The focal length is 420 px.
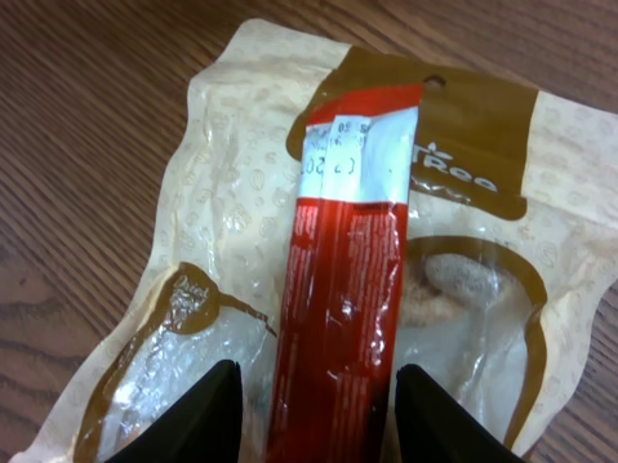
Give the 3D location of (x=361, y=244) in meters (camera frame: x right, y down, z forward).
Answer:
(0.013, 0.003, 0.100)

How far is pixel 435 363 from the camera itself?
0.356ft

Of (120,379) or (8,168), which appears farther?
(8,168)

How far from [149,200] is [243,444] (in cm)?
8.9

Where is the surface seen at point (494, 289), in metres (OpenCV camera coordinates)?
(0.049, 0.015, 0.108)

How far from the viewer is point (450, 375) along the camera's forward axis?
0.11 meters

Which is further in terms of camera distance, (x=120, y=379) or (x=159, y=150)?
(x=159, y=150)

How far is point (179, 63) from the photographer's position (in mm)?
166

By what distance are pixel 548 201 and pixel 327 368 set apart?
79 mm

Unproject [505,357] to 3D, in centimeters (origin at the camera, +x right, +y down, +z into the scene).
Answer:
(5.3, 3.4, 11.1)

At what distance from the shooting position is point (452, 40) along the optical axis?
0.504 feet

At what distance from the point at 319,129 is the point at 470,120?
5.5cm

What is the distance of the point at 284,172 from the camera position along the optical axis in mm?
121

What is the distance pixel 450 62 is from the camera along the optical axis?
15.1 cm

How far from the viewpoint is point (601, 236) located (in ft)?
0.37

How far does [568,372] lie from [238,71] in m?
0.14

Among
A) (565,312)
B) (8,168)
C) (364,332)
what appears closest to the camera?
(364,332)

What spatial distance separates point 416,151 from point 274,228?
0.155 ft

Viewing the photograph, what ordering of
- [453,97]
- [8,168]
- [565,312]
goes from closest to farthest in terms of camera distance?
[565,312], [453,97], [8,168]

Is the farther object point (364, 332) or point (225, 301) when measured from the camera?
point (225, 301)

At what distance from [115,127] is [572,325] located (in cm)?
17.1

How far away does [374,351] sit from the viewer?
0.309 ft

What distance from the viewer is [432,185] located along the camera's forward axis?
0.11m
